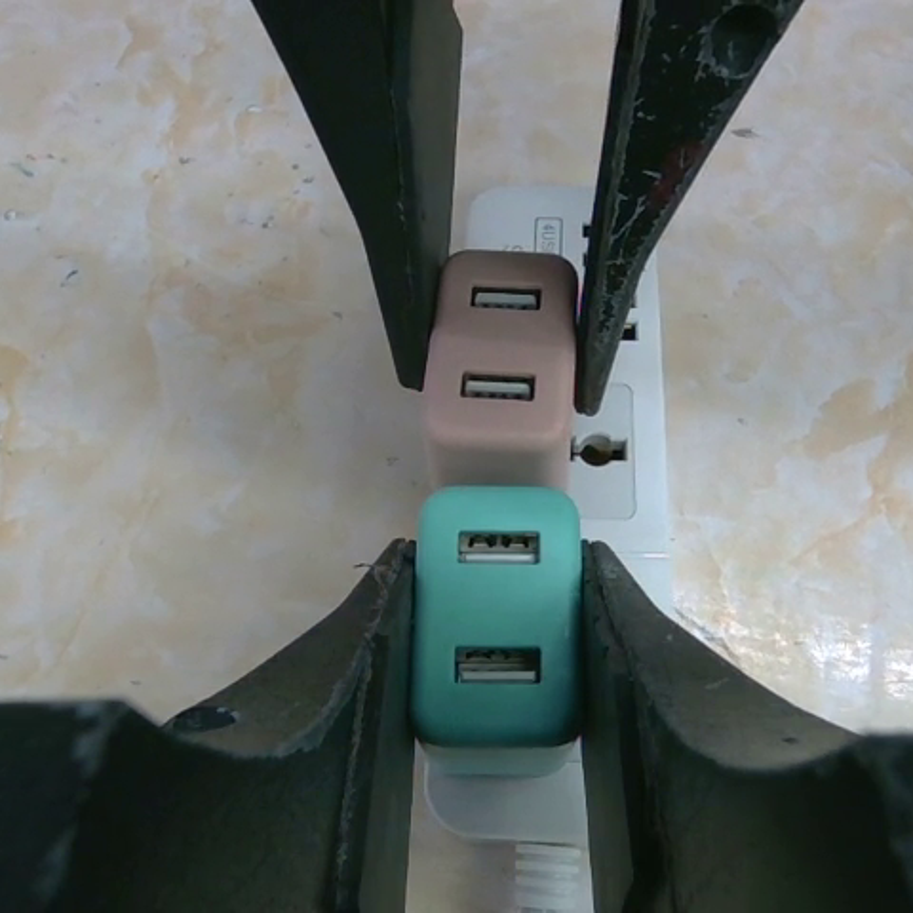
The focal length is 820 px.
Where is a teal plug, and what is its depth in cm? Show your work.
Position in the image: (495, 649)
Opposite edges: (493, 747), (500, 487)
Size in the image = √((500 − 493)² + (747 − 487)²) = 260 px
Actual size ≈ 3.8 cm
Depth = focal length × actual size / size in the image = 820 × 3.8 / 260 = 12.0 cm
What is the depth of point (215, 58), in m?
0.288
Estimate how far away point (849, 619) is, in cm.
19.6
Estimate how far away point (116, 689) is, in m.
0.193
